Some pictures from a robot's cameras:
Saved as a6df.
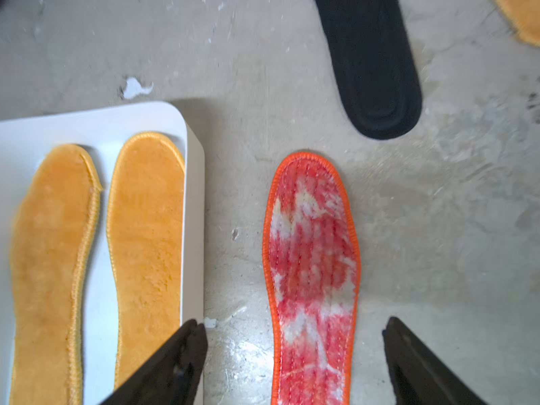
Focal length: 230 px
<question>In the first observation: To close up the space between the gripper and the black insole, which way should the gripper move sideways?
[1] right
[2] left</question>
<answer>[1]</answer>
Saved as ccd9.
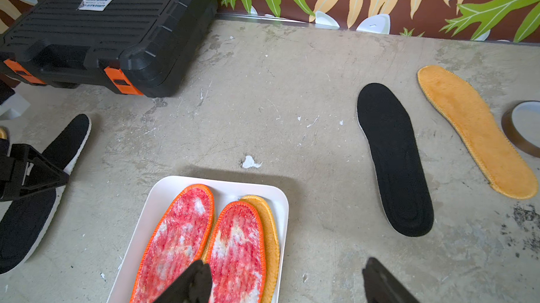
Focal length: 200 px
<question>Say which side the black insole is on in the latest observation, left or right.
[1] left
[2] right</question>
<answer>[2]</answer>
